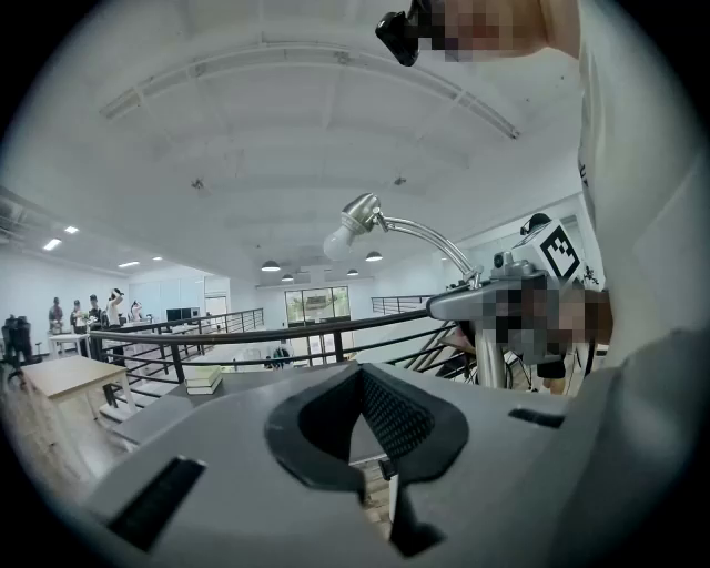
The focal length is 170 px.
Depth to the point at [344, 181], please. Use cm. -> 335.5cm
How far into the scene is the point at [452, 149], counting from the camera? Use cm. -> 240.2cm
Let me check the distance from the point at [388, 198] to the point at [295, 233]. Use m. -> 3.304m
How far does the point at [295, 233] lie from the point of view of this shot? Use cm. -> 549.3cm
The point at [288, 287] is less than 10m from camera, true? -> yes
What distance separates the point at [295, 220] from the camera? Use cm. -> 469.9cm
